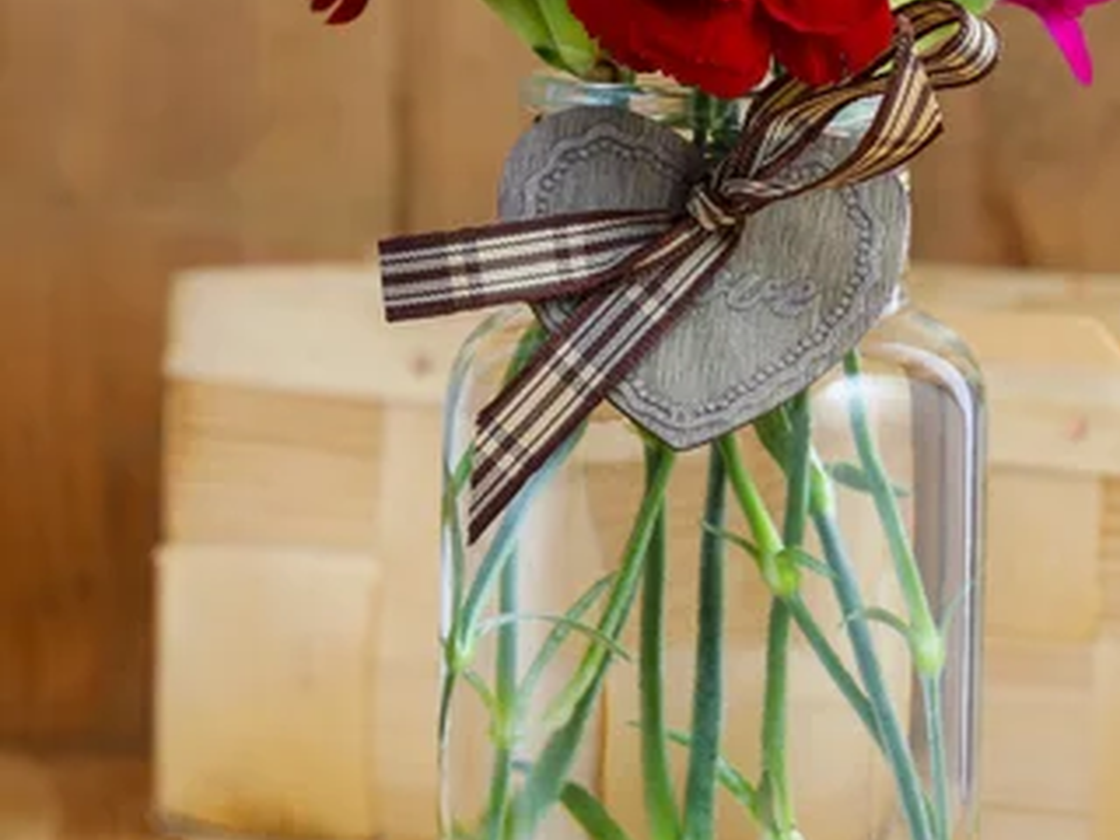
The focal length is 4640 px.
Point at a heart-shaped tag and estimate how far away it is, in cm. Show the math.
Pixel: (750, 299)
Edges: (516, 148), (852, 344)
Size in the image = √((852 - 516)² + (344 - 148)²) = 389 px
Real size ≈ 5.4 cm
Distance = focal length · real size / size in the image = 4640 · 5.4 / 389 = 64.4 cm
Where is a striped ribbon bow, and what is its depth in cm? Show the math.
Pixel: (663, 243)
Edges: (474, 439), (985, 26)
Size in the image = √((985 - 474)² + (439 - 26)²) = 657 px
Real size ≈ 9.1 cm
Distance = focal length · real size / size in the image = 4640 · 9.1 / 657 = 64.3 cm
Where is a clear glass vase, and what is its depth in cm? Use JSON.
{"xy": [719, 747], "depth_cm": 65.3}
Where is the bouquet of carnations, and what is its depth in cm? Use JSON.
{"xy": [719, 288], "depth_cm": 64.3}
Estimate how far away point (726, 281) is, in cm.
64.3
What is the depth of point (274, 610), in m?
0.811
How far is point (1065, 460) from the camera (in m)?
0.754
